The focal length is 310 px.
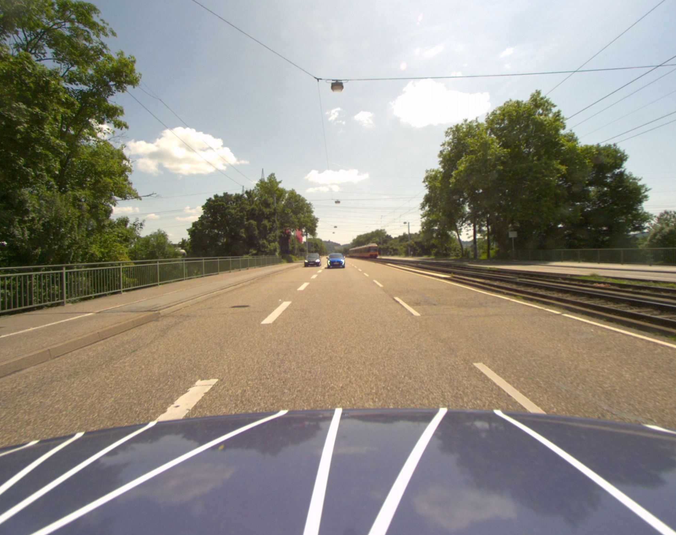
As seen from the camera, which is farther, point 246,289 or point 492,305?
point 246,289

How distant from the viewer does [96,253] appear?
13782mm

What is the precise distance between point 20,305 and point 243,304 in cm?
604

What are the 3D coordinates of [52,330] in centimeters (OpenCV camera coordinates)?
(-627, 138, 687)

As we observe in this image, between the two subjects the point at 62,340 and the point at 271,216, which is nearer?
the point at 62,340

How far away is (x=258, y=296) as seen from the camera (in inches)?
477

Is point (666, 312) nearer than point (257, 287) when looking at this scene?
Yes

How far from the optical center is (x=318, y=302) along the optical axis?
1028cm

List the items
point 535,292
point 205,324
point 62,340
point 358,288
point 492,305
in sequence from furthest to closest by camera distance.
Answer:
point 358,288 → point 535,292 → point 492,305 → point 205,324 → point 62,340

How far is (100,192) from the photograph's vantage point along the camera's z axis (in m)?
13.9

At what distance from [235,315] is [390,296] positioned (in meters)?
5.60

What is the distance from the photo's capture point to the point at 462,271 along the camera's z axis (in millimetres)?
23543

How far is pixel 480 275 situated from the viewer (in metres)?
20.3

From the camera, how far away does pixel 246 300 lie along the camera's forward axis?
37.0 feet

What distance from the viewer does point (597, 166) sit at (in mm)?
38249

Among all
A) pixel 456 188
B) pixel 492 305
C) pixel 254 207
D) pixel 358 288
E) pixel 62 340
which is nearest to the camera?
pixel 62 340

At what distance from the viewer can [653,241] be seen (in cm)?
5297

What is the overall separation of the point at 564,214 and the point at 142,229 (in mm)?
40026

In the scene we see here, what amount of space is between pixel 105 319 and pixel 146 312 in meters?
0.92

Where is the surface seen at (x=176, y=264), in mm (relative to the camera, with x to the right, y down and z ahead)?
(-8231, -162, 15792)

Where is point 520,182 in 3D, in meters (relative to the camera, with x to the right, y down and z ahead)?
(20.68, -9.70, 34.76)

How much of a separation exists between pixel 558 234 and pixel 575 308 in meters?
44.9

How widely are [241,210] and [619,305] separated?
42.6 meters
